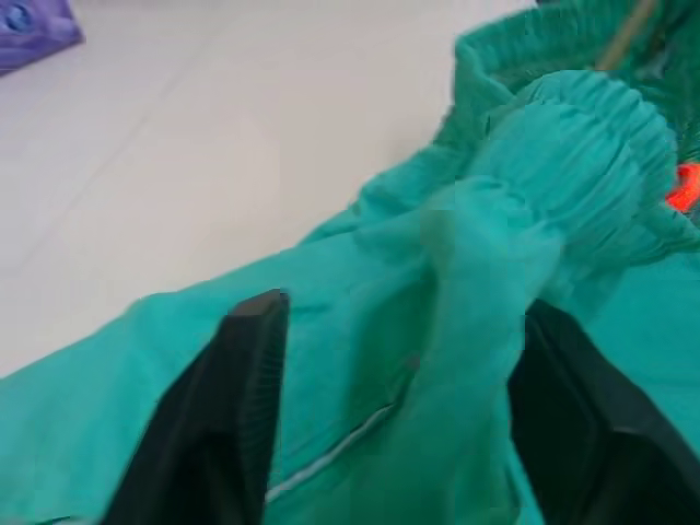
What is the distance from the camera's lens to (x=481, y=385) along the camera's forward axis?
0.072 meters

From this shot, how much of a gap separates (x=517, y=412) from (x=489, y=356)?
12mm

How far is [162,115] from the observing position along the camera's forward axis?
35.8cm

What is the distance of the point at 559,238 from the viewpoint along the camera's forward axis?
0.079 metres

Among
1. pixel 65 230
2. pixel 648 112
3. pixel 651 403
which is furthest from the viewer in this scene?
pixel 65 230

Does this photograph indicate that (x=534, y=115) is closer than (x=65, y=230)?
Yes

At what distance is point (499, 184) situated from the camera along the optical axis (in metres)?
0.079

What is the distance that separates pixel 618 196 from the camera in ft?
0.271

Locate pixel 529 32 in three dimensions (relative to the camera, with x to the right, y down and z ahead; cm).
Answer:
(7.9, -10.1, 18.6)

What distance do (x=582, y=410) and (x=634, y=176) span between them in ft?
0.158

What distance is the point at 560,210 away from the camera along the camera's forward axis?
3.13 inches

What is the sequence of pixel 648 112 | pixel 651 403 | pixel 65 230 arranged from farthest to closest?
pixel 65 230 > pixel 648 112 > pixel 651 403

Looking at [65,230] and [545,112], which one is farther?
[65,230]

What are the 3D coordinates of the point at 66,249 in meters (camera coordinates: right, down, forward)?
(-0.165, -0.008, 0.250)

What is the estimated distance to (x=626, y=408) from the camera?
62 mm

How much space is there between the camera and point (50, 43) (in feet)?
1.481

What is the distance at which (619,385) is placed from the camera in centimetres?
6.5

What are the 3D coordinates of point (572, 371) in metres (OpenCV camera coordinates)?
(0.034, 0.017, 0.066)

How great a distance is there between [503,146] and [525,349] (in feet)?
0.130

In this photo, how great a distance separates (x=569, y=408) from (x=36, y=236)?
0.979 feet

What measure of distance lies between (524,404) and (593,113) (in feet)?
0.192

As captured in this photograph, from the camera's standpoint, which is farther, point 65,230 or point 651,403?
point 65,230
